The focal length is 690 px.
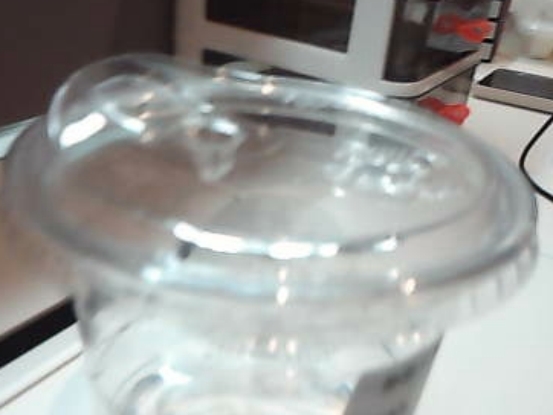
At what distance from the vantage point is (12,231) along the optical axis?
30.0 cm

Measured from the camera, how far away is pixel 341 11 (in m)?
0.384

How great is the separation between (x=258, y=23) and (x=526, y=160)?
0.630 ft

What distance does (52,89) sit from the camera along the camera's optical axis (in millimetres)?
392

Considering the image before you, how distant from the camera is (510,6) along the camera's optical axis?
2.287ft

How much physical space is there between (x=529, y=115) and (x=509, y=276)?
275mm

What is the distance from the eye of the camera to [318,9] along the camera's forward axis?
392mm

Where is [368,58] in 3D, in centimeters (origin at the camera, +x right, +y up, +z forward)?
(5.0, 8.0, 38.0)

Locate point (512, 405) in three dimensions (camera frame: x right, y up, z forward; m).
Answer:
(0.081, -0.068, 0.235)

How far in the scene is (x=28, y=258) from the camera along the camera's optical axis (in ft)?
0.933

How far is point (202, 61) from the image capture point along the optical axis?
446mm

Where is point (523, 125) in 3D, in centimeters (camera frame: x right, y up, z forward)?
(18.1, 6.0, 51.8)

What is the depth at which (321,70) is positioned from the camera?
399mm

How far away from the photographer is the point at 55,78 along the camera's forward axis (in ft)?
1.279
